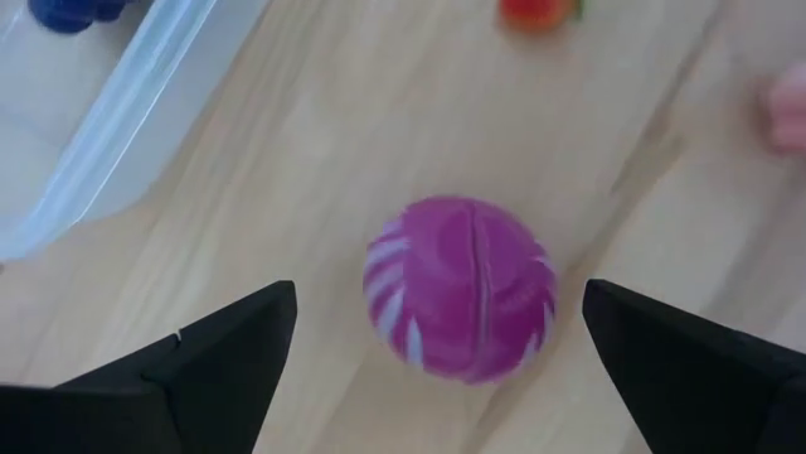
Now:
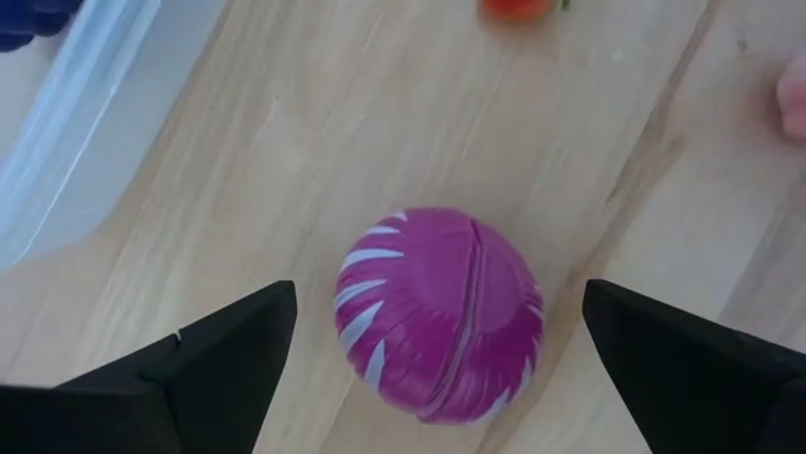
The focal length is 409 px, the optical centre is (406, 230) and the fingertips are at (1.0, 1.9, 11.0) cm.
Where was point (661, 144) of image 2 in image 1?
[661, 146]
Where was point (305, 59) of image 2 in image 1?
[335, 56]
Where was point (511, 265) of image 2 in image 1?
[518, 242]
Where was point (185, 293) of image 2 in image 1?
[206, 283]
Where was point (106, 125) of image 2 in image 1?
[154, 114]
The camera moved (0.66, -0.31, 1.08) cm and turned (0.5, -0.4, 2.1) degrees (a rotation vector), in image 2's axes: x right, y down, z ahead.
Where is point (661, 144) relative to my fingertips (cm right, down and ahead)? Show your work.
Match in image 1: (661, 146)
Lens distortion: small
Corrected for the turn = (661, 146) rotated by (-0.5, 0.4, -2.1) degrees = (661, 140)
Parallax in y = 140 − 144 = -4 px, too small to triangulate
Depth ≈ 12.7 cm
Right of the camera = (x − centre x) × depth ÷ focal length = (661 − 406) × 12.7 ÷ 409 = 7.9 cm
Down from the camera = (y − centre y) × depth ÷ focal length = (144 − 230) × 12.7 ÷ 409 = -2.7 cm
From the fingertips = (right, down, depth) − fingertips = (7.9, -2.7, 12.7) − (1.0, 1.9, 11.0) = (6.9, -4.6, 1.7) cm
Between the fingers? no
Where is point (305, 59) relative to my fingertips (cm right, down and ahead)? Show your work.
Match in image 1: (335, 56)
Lens distortion: small
Corrected for the turn = (335, 56) rotated by (-0.5, 0.4, -2.1) degrees = (332, 63)
Parallax in x = 332 − 305 = 27 px
Pixels from centre = 332 − 406 = -74 px
Depth = (focal length × move right − pixels from centre × move ahead) ÷ parallax = (409 × 0.66 − (-74) × 1.08) ÷ 27 = (269.94 − (-79.92)) ÷ 27 = 349.86 ÷ 27 = 13.0 cm
Right of the camera = (x − centre x) × depth ÷ focal length = (305 − 406) × 13.0 ÷ 409 = -3.2 cm
Down from the camera = (y − centre y) × depth ÷ focal length = (59 − 230) × 13.0 ÷ 409 = -5.4 cm
From the fingertips = (right, down, depth) − fingertips = (-3.2, -5.4, 13.0) − (1.0, 1.9, 11.0) = (-4.2, -7.3, 2.0) cm
Between the fingers? no
